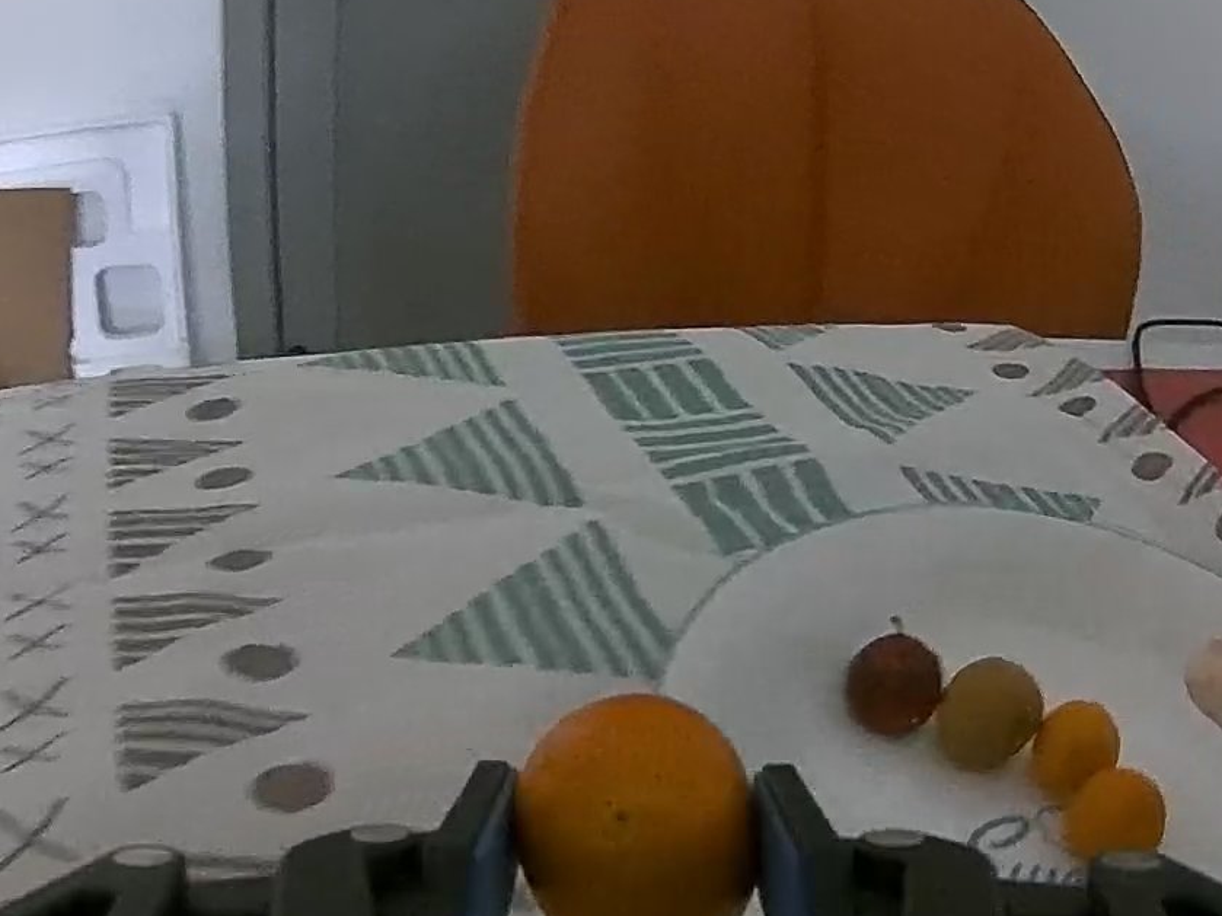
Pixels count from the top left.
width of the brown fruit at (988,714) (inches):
1.2
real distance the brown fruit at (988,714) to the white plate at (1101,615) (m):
0.060
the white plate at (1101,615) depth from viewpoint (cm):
29.1
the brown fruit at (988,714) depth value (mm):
259
